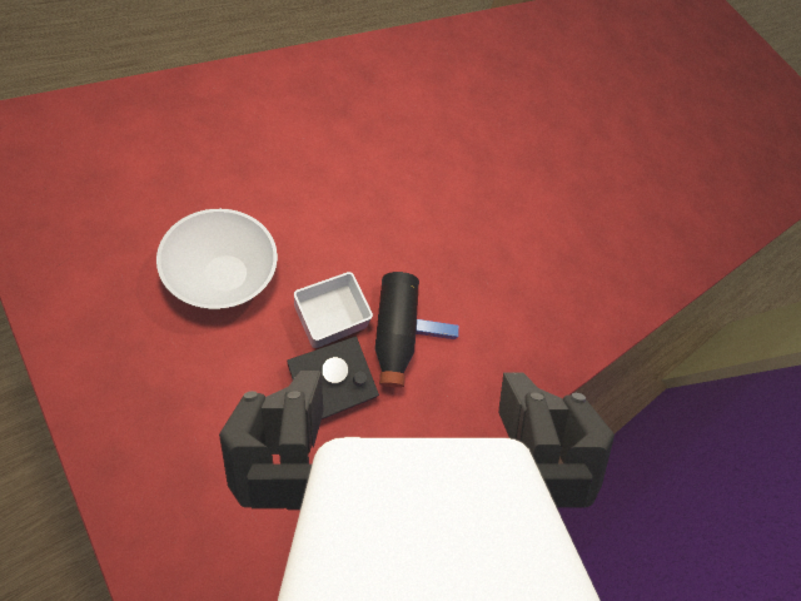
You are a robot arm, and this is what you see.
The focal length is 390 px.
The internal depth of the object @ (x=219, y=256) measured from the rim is 4.6 centimetres.
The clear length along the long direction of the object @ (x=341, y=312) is 7.2 centimetres.
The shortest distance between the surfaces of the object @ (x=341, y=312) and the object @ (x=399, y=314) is 0.9 centimetres.
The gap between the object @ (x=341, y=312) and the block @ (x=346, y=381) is 0.7 centimetres.
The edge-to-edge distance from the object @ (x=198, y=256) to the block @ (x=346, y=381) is 8.0 centimetres.
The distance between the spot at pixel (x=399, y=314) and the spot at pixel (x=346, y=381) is 10.0 centimetres.
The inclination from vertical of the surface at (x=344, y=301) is 90°.
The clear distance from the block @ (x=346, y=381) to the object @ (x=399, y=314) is 0.5 centimetres.
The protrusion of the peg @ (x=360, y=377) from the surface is 1.8 centimetres.
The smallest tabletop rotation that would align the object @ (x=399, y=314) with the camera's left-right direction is 86°.
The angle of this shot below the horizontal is 65°.
